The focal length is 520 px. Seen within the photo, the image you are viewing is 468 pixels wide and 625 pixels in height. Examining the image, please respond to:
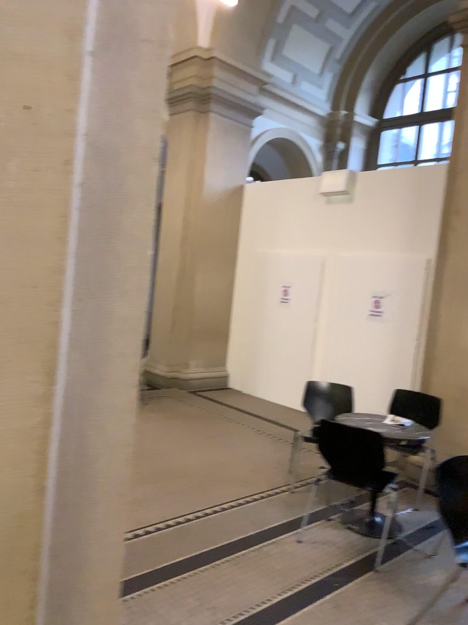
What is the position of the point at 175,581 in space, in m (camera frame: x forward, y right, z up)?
(2.75, -0.32, -1.43)

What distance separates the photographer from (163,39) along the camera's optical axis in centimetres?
124

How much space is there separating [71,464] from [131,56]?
0.98m

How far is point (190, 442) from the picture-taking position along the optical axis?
195 inches

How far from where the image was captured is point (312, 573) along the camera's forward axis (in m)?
2.93

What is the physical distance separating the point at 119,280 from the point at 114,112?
0.40 metres

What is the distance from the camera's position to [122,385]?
1.28 metres

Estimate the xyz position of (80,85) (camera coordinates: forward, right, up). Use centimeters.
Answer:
(120, -36, 52)

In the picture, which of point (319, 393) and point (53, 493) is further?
point (319, 393)

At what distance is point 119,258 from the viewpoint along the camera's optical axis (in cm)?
126

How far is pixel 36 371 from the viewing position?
3.47ft

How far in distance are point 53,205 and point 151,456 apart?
3.78 metres

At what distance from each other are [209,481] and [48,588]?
292 centimetres

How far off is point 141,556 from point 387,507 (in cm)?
154

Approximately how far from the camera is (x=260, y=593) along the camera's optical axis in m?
2.69

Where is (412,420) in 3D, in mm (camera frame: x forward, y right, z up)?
(4000, 1361, -839)

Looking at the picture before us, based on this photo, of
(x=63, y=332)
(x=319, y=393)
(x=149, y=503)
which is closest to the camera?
(x=63, y=332)

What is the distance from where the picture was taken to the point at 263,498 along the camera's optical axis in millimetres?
3924

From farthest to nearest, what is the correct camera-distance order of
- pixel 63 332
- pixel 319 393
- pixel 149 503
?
pixel 319 393 > pixel 149 503 > pixel 63 332

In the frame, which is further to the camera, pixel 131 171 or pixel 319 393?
pixel 319 393

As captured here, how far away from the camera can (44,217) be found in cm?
104

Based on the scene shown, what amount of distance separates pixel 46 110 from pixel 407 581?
3.04 metres
